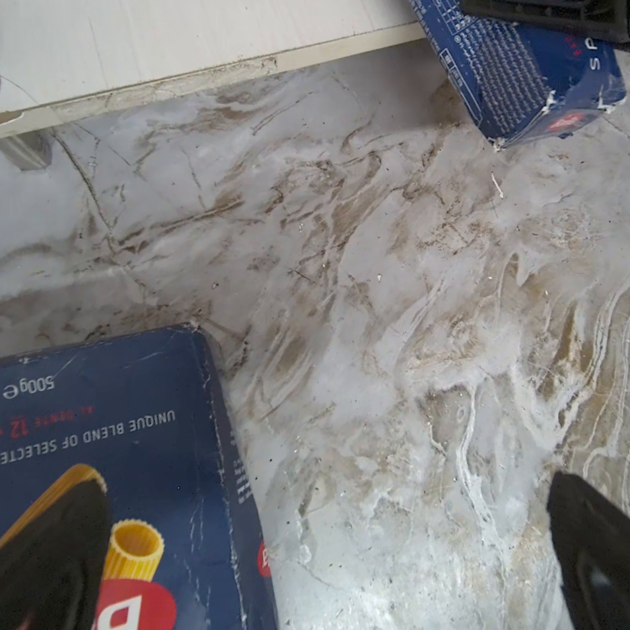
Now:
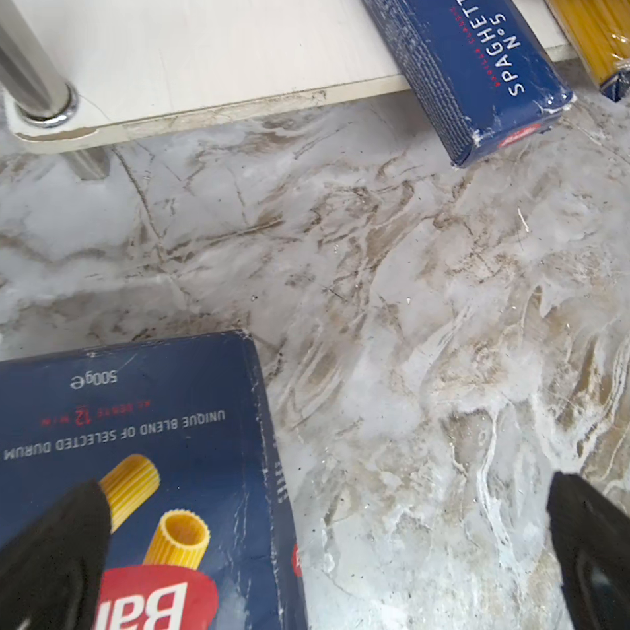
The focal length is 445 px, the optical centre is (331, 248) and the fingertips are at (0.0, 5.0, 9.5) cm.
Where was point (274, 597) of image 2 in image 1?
[236, 603]
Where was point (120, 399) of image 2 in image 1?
[59, 407]
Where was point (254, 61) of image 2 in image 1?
[196, 29]
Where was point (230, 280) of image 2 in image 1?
[188, 268]
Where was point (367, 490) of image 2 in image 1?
[342, 477]
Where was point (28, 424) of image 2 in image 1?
out of view
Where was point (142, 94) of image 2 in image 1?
[72, 72]
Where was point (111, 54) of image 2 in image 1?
[34, 29]
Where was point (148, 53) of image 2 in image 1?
[77, 25]
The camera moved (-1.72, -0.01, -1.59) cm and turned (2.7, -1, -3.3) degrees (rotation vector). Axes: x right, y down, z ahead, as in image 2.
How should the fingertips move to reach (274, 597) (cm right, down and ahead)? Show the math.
Same point in image 1: (236, 603)
Lens distortion: small
Corrected for the turn = (236, 603) rotated by (-2.7, 1, 3.3) degrees = (219, 631)
Shift in x = 219 - 274 = -55 px
Pixels from centre = 219 - 331 = -112 px
Depth = (focal length * move right - pixels from centre * move ahead) / shift = (445 * (-1.72) - (-112) * (-1.59)) / (-55) = (-765.4 - 178.08) / (-55) = -943.48 / (-55) = 17.2 cm
Right of the camera ≈ -2.2 cm
Down from the camera ≈ 12.6 cm
From the fingertips = (right, down, depth) - fingertips = (-2.2, 12.6, 17.2) - (0.0, 5.0, 9.5) = (-2.2, 7.6, 7.7) cm
Would the fingertips close on that exact spot? no
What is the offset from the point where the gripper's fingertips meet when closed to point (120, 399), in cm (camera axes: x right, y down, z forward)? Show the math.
Same point in image 1: (59, 407)
Lens distortion: small
Corrected for the turn = (59, 407) rotated by (-2.7, 1, 3.3) degrees = (56, 413)
Shift in x = 56 - 120 = -64 px
Pixels from centre = 56 - 331 = -275 px
Depth = (focal length * move right - pixels from centre * move ahead) / shift = (445 * (-1.72) - (-275) * (-1.59)) / (-64) = (-765.4 - 437.25) / (-64) = -1202.65 / (-64) = 18.8 cm
Right of the camera ≈ -8.9 cm
Down from the camera ≈ 6.0 cm
From the fingertips = (right, down, depth) - fingertips = (-8.9, 6.0, 18.8) - (0.0, 5.0, 9.5) = (-8.9, 1.0, 9.3) cm
Would the fingertips close on that exact spot? no
